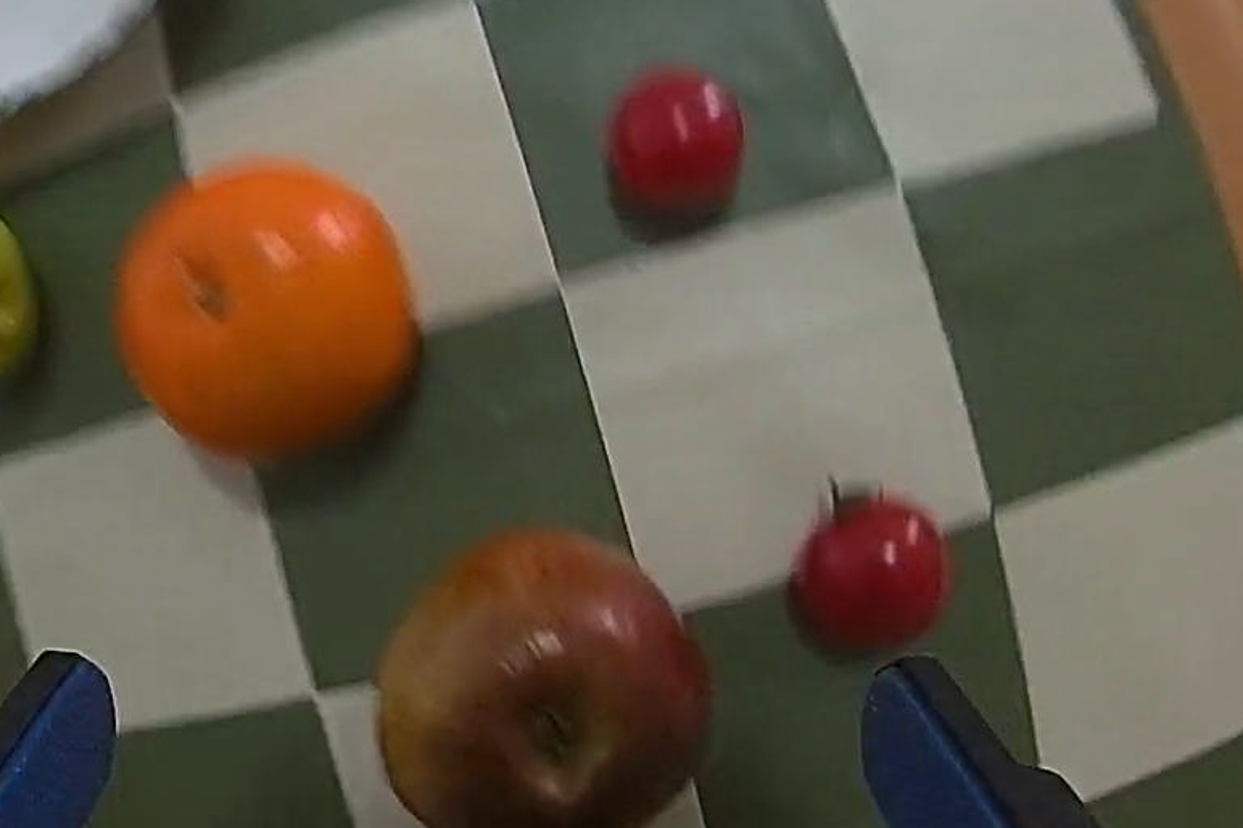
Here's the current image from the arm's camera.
Question: the larger orange at x=263, y=287 broader than 40 mm
(yes/no)
Answer: Yes

